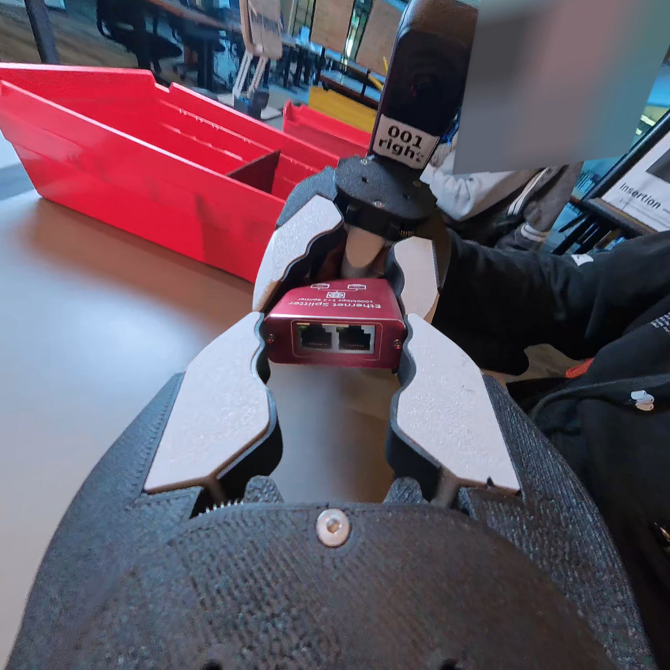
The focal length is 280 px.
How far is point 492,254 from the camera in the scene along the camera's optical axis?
1.075ft

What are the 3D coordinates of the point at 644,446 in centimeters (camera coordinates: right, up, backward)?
(24.0, -8.6, -21.8)

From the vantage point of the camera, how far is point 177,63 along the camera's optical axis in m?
3.719

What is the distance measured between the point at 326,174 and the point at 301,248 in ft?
0.231

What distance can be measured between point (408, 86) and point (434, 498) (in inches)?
7.58

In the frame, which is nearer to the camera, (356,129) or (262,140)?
(262,140)

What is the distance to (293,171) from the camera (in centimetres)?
40.0

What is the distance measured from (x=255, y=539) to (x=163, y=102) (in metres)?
0.528

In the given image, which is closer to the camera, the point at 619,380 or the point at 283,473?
the point at 283,473

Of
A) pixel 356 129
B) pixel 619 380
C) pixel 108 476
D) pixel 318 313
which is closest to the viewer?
pixel 108 476

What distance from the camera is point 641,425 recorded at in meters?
0.227

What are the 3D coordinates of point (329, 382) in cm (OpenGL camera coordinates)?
(-0.5, -4.3, -25.4)

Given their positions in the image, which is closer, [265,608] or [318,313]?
[265,608]

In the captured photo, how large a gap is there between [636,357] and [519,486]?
30.6 centimetres

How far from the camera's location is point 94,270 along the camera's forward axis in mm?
252

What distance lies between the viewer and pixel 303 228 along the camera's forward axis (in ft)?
0.544

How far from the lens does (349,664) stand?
3.7 cm

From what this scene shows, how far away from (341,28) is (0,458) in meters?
2.619

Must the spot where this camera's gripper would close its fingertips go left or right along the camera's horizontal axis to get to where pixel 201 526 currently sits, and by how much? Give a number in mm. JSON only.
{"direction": "left", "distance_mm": 23}

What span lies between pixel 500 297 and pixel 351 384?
0.697 feet

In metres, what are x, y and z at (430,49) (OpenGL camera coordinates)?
(0.045, 0.134, -0.132)

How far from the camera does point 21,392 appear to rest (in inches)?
6.78

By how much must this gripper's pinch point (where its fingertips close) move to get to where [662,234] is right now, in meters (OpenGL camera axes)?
(0.343, 0.096, -0.150)

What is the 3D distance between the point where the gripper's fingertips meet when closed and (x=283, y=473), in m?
0.117

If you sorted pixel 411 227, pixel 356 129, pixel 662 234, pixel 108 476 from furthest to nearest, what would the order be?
pixel 356 129, pixel 662 234, pixel 411 227, pixel 108 476

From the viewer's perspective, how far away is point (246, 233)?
263 mm

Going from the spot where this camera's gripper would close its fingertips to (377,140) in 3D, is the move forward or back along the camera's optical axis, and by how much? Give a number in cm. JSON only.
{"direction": "forward", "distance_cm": 4.7}
